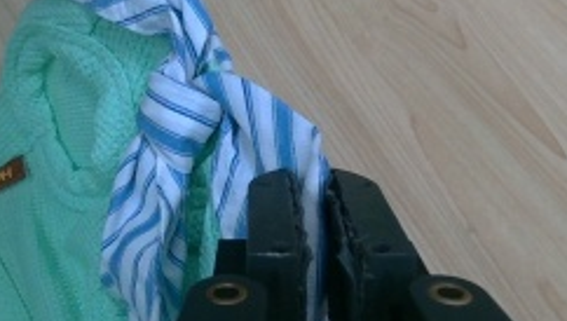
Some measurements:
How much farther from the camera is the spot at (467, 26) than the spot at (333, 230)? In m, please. about 0.17 m
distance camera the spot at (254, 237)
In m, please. about 0.08 m
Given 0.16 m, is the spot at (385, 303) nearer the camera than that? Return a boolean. true
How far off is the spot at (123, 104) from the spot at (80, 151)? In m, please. about 0.03 m
